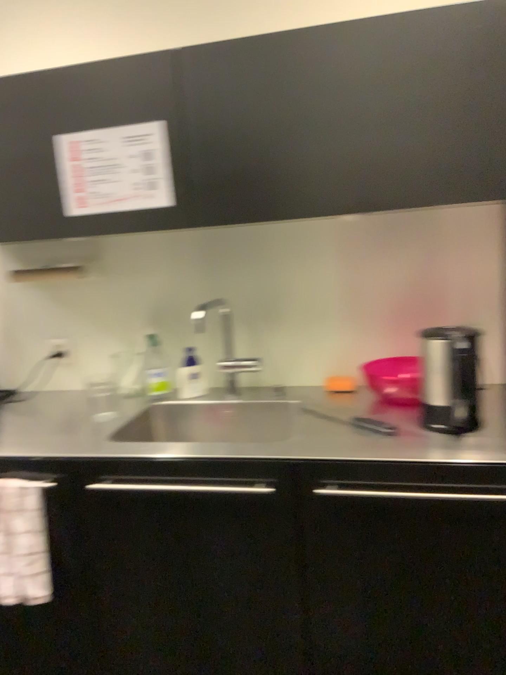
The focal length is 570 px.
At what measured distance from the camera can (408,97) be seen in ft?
4.38

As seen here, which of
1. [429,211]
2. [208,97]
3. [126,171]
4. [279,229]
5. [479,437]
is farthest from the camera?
[279,229]

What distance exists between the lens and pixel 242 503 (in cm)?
134

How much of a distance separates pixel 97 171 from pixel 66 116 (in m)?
0.17

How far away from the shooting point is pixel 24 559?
4.79 feet

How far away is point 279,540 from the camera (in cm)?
134

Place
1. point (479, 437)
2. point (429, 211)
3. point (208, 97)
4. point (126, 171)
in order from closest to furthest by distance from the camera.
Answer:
point (479, 437)
point (208, 97)
point (126, 171)
point (429, 211)

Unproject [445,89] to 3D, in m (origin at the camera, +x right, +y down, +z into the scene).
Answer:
(0.45, -0.56, 1.31)

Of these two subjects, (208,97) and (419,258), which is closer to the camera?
(208,97)

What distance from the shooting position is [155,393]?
1961mm

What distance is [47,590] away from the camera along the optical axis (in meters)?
1.47

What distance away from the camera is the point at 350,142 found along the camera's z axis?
138cm

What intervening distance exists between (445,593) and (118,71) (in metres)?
1.49

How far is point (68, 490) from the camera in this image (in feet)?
4.68

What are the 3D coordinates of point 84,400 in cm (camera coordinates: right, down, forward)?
(-62, 26, 209)

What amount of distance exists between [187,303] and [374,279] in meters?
0.62

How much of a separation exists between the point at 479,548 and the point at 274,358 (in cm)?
87

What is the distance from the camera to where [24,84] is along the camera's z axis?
1.52 m

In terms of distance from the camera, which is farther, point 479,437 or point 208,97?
point 208,97

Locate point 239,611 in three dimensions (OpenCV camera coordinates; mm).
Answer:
(-30, 695, 1396)

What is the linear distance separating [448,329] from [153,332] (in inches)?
38.4

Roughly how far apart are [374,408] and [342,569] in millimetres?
511

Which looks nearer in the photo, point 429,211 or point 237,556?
point 237,556
